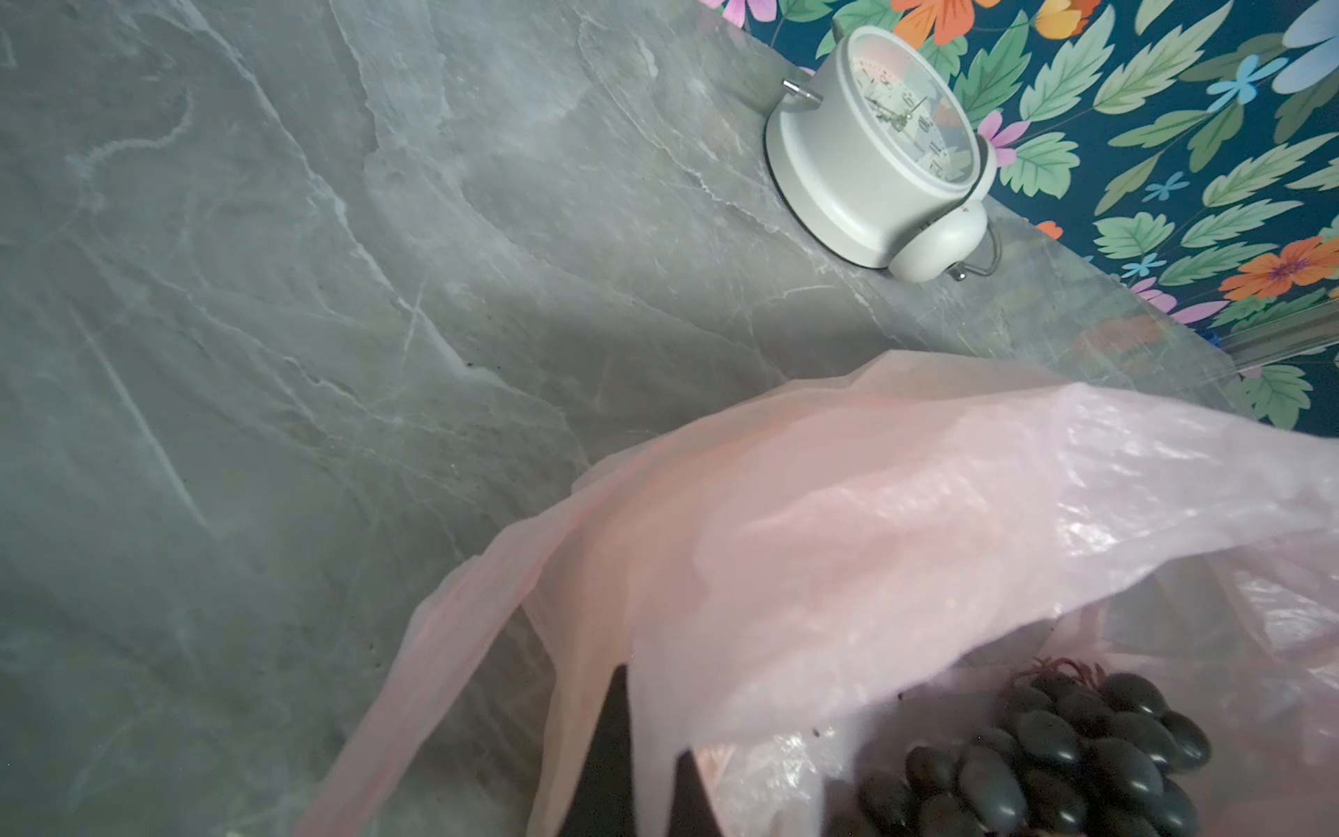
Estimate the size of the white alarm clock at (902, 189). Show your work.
True span ≈ 12.3 cm
Opposite edges: (814, 76), (962, 266)
Apparent span = √((962 - 814)² + (266 - 76)²) = 241 px
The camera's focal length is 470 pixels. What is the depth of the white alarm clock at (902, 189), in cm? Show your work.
Depth = focal length × true span / apparent span = 470 × 12.3 / 241 = 24.0 cm
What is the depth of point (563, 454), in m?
0.17
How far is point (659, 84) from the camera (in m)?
0.25
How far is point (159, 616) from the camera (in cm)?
11.1
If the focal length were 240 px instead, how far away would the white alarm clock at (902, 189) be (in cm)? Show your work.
Depth = focal length × true span / apparent span = 240 × 12.3 / 241 = 12.2 cm
